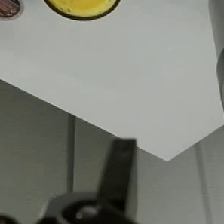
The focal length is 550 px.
Question: What's the distance from my viewpoint to the surface at (x=10, y=131)?
Answer: 1.38 meters

Question: Report the point-to-point distance between the surface at (x=112, y=121) and the surface at (x=147, y=155).
Answer: 0.39 meters

Question: In this picture, how far from the camera is the surface at (x=112, y=121)?
Answer: 0.97 meters

Question: hey which is further back, the surface at (x=147, y=155) or the surface at (x=13, y=43)
Answer: The surface at (x=147, y=155)

Question: what is distance between the surface at (x=10, y=131) and the surface at (x=59, y=139)
Answer: 0.14 meters

Question: What's the depth to the surface at (x=31, y=98)?
Answer: 1.46 meters

Question: Depth order question: does the surface at (x=59, y=139) come after the surface at (x=161, y=67) going away from the camera?
Answer: Yes

